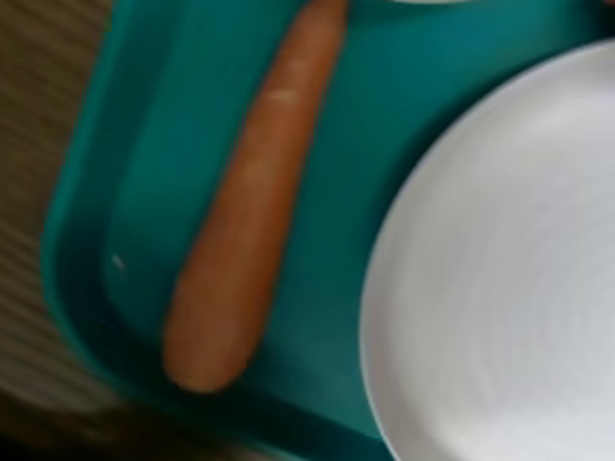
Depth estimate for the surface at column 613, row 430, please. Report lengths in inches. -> 9.3
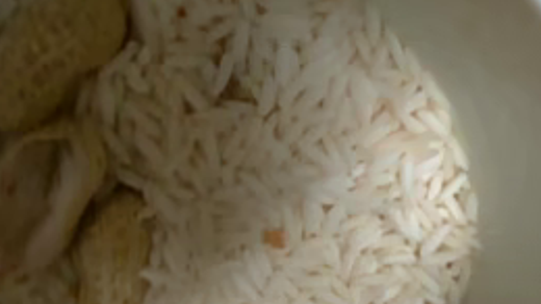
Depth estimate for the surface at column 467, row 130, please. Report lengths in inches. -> 3.6
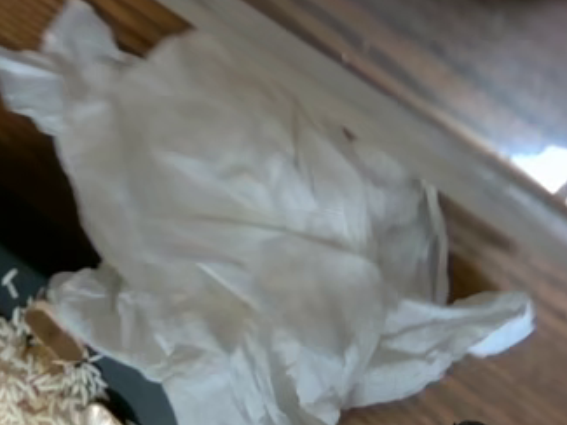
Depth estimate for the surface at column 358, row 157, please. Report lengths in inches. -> 6.3
